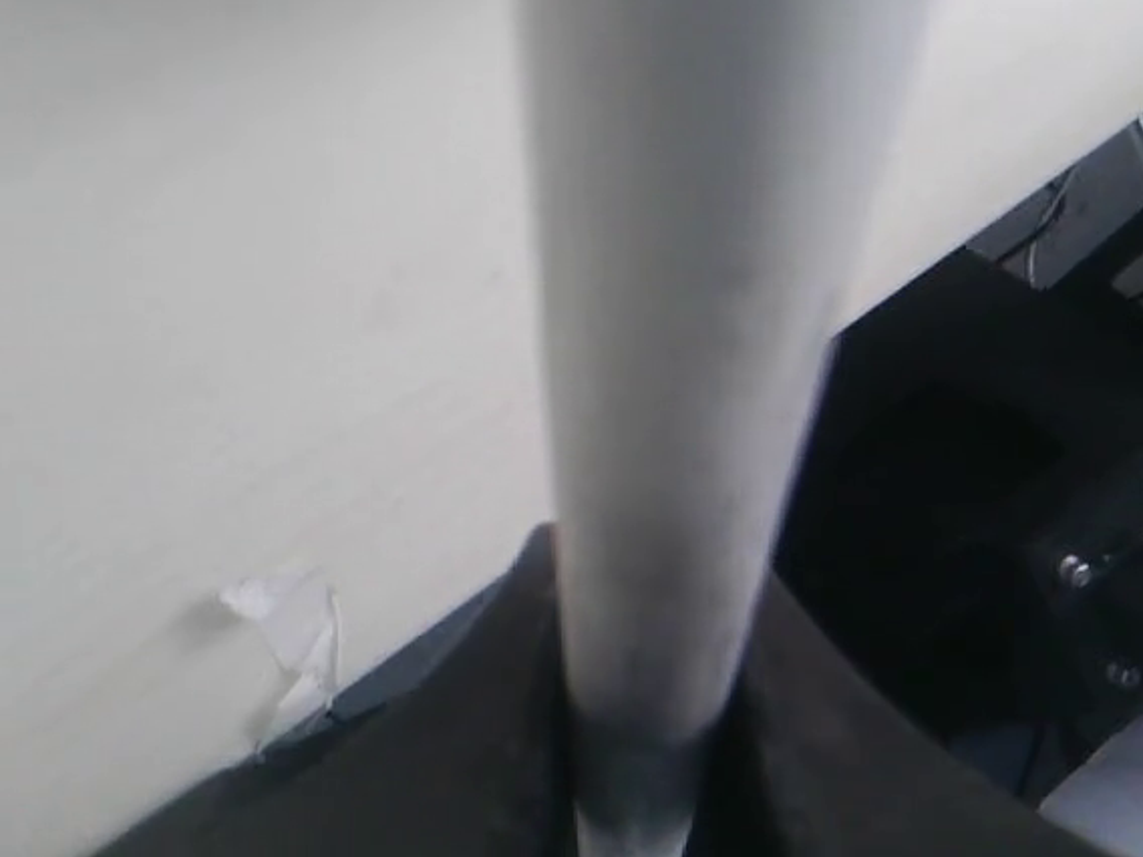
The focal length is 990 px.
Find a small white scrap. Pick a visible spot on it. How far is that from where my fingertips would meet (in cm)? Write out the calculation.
Where the fingertips would meet: at (653, 596), depth ≈ 12.0 cm
Small white scrap: at (292, 608), depth ≈ 24.4 cm
Ahead = object depth - fingertip depth = 24.4 - 12.0 = 12.4 cm
Right of the fingertips ≈ -8.6 cm
Down from the fingertips ≈ 3.5 cm
Straight-line distance = sqrt(ahead^2 + right^2 + down^2) = sqrt(12.4^2 + (-8.6)^2 + 3.5^2) = 15.5 cm
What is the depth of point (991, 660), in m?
0.326
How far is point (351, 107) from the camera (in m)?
0.231
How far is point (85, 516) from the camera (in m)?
0.227
